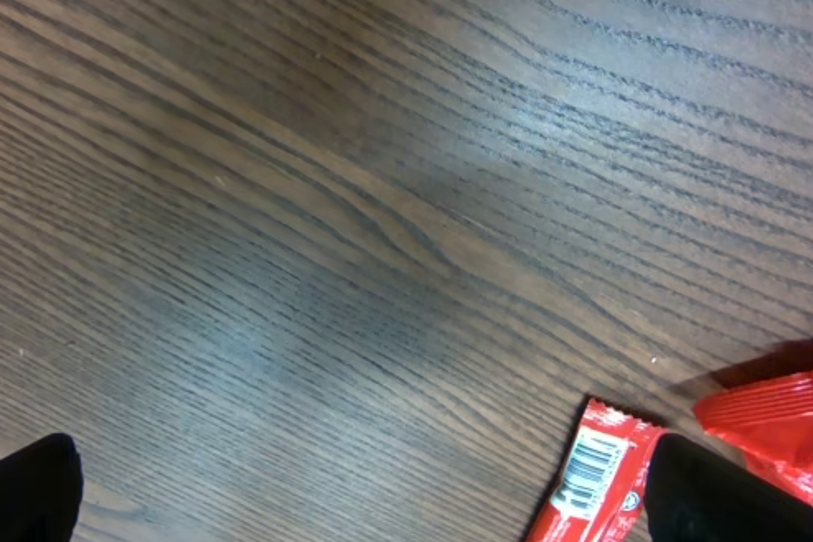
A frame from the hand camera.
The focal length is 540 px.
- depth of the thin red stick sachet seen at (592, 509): 8in
